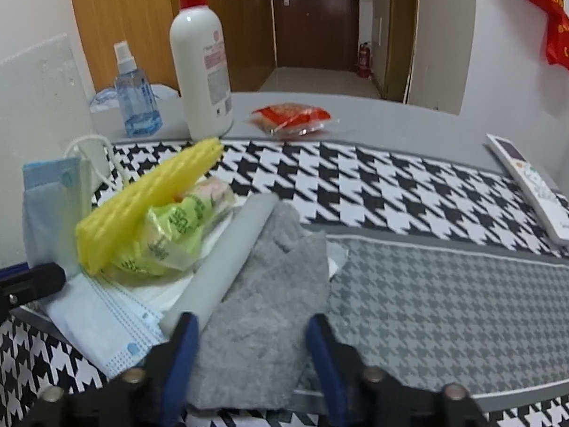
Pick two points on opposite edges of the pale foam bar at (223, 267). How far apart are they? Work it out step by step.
True span ≈ 2.2 cm
Edge pixels: (205, 255), (236, 276)
Apparent span = √((236 − 205)² + (276 − 255)²) = 37 px
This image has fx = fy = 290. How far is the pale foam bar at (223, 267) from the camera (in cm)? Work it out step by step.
Depth = focal length × true span ÷ apparent span = 290 × 2.2 ÷ 37 = 17.2 cm
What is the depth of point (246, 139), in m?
0.292
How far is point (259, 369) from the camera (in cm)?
12.2
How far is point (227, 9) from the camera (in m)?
1.480
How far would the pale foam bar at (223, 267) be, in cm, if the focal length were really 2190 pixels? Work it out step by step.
Depth = focal length × true span ÷ apparent span = 2190 × 2.2 ÷ 37 = 130.2 cm
